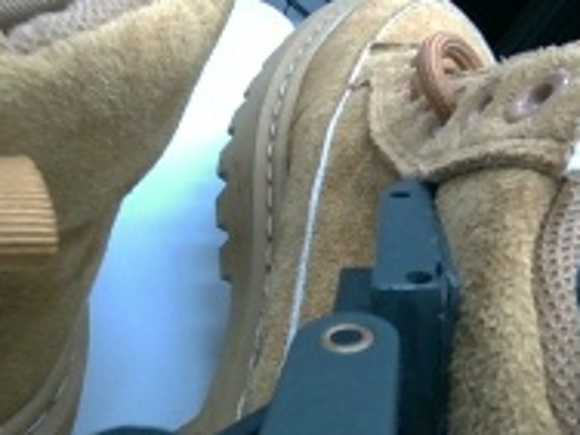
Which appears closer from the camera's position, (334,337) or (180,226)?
(334,337)

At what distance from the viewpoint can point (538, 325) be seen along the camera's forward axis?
0.249 feet

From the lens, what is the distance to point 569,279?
77 millimetres

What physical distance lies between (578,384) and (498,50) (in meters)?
1.481

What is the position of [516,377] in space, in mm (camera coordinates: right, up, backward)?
(26, -18, -73)

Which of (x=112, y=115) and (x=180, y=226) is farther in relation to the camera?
(x=180, y=226)

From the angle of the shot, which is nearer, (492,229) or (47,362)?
(492,229)

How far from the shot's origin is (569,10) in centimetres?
127.9

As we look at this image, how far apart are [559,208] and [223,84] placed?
0.259 m

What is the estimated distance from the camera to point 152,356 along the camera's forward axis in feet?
0.730

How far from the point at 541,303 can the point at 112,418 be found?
15.7cm

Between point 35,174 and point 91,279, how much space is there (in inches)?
2.41

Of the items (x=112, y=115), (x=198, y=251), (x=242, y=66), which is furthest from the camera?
(x=242, y=66)

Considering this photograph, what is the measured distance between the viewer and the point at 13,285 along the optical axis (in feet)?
0.394

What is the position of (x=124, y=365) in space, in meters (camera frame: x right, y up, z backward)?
(-0.048, -0.044, -0.217)

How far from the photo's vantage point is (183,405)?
215 millimetres

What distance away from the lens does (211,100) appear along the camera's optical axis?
31.4 cm

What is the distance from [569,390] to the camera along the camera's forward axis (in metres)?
0.071

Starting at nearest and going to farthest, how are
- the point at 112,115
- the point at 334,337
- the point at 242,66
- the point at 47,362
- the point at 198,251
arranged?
the point at 334,337 < the point at 112,115 < the point at 47,362 < the point at 198,251 < the point at 242,66

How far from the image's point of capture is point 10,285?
12.0cm

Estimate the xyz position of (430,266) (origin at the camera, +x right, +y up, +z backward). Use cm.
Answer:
(1.7, -0.6, -8.0)

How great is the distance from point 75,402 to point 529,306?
12.7cm

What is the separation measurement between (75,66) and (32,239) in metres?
0.023
